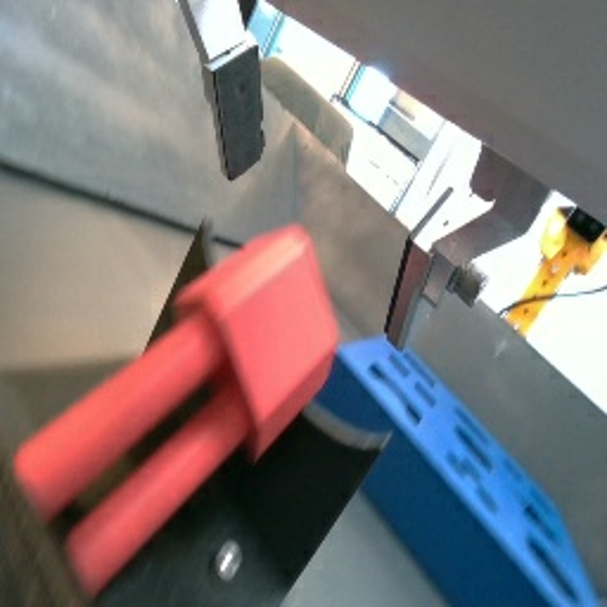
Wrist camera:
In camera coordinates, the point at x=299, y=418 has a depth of 16 cm.
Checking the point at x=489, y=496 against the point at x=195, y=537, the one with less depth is the point at x=195, y=537.
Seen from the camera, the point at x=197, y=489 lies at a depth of 17 cm.
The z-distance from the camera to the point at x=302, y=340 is 14 cm.
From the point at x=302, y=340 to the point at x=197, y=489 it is 8 cm.
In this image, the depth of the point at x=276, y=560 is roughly 16 cm.
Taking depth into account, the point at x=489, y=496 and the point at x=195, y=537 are 23 cm apart.
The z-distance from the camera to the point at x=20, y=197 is 24 cm.
